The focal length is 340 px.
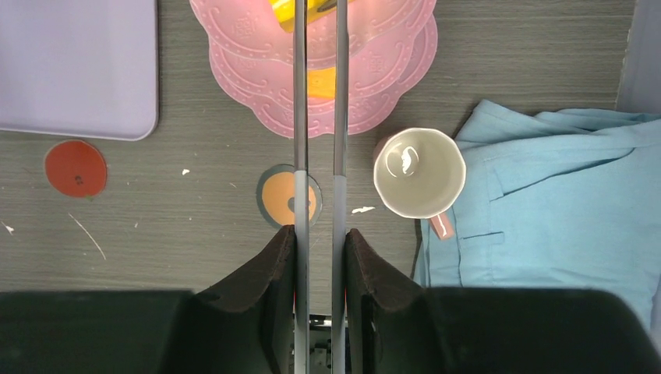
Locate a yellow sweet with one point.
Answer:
[316, 8]

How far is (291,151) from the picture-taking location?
421 mm

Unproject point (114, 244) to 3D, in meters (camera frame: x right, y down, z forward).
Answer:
(-0.295, 0.074, 0.466)

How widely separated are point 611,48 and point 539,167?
15.9 cm

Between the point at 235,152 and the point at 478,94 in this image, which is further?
the point at 235,152

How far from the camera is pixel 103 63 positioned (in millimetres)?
414

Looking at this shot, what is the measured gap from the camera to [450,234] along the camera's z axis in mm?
322

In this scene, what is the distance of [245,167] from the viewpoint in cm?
42.9

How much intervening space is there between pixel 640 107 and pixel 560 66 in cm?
9.8

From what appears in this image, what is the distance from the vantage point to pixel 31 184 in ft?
1.499

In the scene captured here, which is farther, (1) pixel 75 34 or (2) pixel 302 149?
(1) pixel 75 34

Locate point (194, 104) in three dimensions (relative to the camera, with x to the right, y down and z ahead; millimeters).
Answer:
(-164, -108, 418)

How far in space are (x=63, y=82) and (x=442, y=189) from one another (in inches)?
18.78

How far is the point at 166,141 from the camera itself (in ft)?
1.412

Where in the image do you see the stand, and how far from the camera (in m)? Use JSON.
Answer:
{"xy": [390, 47], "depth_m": 0.286}

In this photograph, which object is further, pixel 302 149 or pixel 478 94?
pixel 478 94

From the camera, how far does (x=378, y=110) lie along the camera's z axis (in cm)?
38.8

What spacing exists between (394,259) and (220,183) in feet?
0.805

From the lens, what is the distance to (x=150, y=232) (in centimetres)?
45.8
